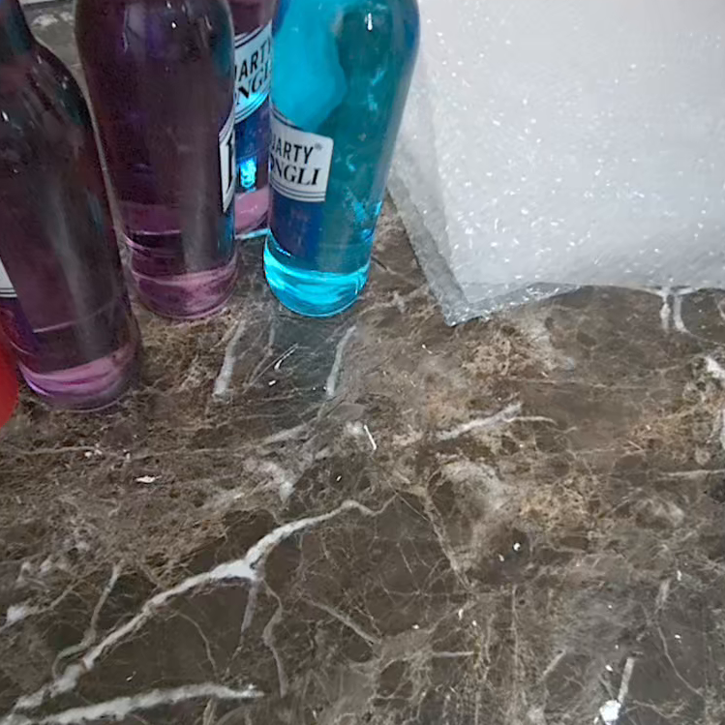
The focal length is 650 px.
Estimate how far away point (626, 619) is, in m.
0.279
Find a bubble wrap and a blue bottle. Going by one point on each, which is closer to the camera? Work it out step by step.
Bubble wrap: pixel (653, 130), depth ≈ 41.5 cm
Blue bottle: pixel (349, 5), depth ≈ 21.1 cm
Compare the depths: 21.1 < 41.5
Closer: blue bottle
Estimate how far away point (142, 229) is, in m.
0.268
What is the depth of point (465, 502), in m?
0.296
